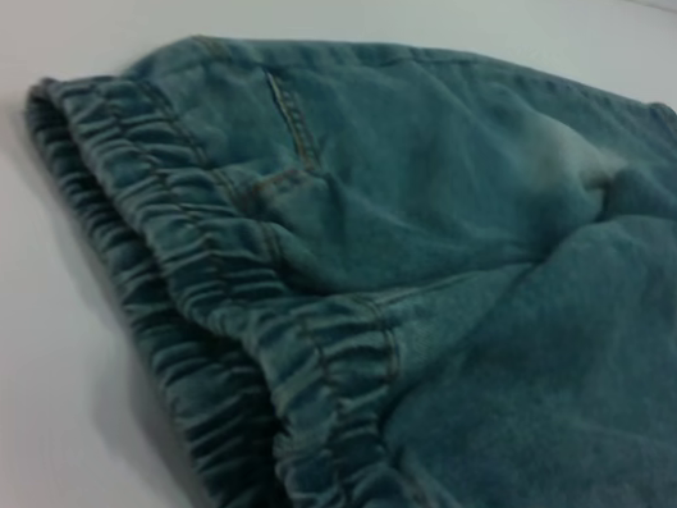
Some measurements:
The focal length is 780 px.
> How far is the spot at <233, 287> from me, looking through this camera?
Roughly 238mm
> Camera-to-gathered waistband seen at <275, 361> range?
Roughly 217mm
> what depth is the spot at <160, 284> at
Roughly 232mm
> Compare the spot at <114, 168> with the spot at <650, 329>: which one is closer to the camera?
The spot at <114, 168>
